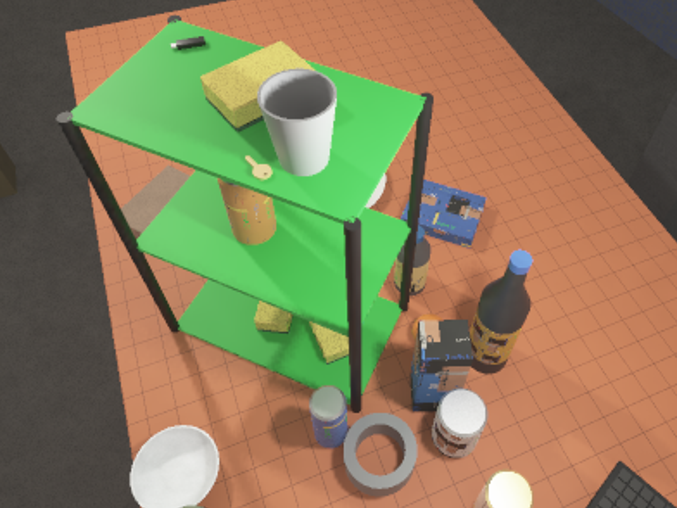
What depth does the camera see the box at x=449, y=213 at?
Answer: Seen from the camera, the box at x=449, y=213 lies at a depth of 120.3 cm.
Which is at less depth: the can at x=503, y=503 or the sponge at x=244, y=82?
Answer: Of the can at x=503, y=503 and the sponge at x=244, y=82, nearest the camera position is the sponge.
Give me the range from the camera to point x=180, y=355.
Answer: Looking through the camera, point x=180, y=355 is about 109.1 cm away.
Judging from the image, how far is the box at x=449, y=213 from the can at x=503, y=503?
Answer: The actual distance between the box at x=449, y=213 and the can at x=503, y=503 is close to 56.5 cm.
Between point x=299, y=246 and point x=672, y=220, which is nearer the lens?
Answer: Of the two, point x=672, y=220 and point x=299, y=246, the one nearest the camera is point x=299, y=246.
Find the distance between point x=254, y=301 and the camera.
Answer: The distance between the lens and point x=254, y=301 is 113.5 cm.
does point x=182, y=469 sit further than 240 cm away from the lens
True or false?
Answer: False
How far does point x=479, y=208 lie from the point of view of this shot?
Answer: The camera is separated from point x=479, y=208 by 120.8 cm.
